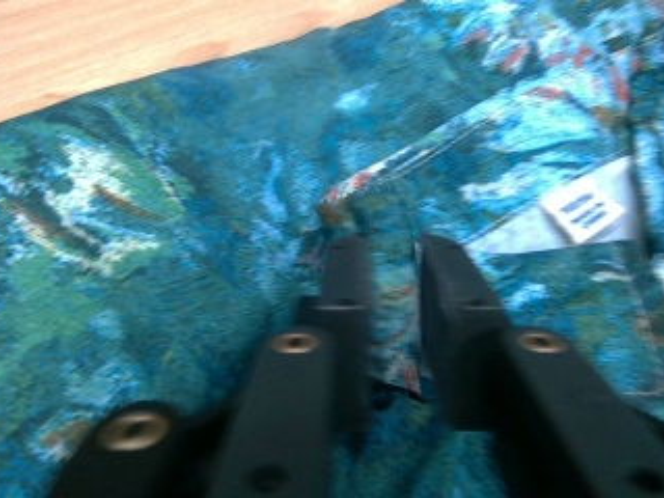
Input: Is pixel (150,407) more remote from the camera than pixel (150,376)? Answer yes or no.
Output: no
Input: Is pixel (339,133) more remote from the camera than pixel (111,57)? Answer yes or no.
Output: no
Input: Is pixel (306,258) more remote from the camera than pixel (555,345)? Answer yes or no.
Output: yes
Input: How far does pixel (63,399) lie from the point of view of this shot (centimetres)?
Output: 8.0 cm
Input: How much distance lies between pixel (111,57) and pixel (339,133), point to point (centimetres)?
Output: 8.6 cm
